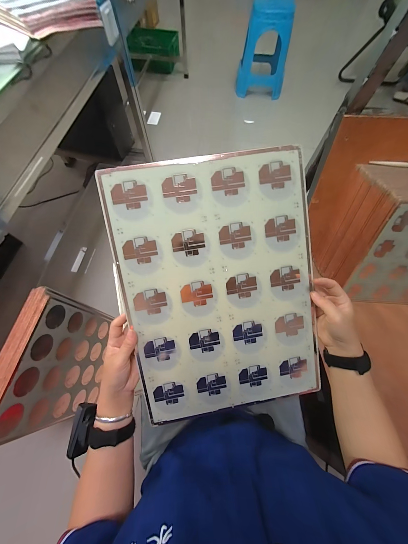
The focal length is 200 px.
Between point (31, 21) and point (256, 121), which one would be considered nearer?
point (31, 21)

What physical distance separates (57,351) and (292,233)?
0.691 meters

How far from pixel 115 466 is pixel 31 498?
5.022ft

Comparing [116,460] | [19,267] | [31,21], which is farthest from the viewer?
[19,267]

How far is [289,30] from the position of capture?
4.204 ft

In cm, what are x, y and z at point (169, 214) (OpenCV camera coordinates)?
(-5.6, -9.3, 32.8)

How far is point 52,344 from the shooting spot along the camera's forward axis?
552 mm

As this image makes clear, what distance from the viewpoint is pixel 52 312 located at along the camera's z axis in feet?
1.755

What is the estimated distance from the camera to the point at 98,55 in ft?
2.132

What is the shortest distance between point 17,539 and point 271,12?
329.1 cm

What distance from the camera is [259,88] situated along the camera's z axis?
157.6cm

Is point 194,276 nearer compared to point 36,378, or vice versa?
point 194,276

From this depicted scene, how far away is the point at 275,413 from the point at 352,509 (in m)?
0.244

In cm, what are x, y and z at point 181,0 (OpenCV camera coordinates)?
(-14.4, -175.6, 130.4)

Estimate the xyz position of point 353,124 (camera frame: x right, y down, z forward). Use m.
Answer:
(0.366, -0.361, 0.495)

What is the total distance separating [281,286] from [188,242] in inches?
7.21

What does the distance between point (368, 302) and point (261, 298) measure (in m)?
0.536

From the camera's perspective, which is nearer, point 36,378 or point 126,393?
point 126,393

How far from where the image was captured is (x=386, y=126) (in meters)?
0.492

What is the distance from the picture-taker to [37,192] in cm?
117.7

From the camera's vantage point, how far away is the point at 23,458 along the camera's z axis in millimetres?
1146

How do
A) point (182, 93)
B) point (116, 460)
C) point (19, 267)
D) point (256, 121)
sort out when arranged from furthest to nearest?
point (256, 121)
point (182, 93)
point (19, 267)
point (116, 460)

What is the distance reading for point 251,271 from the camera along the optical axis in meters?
0.352
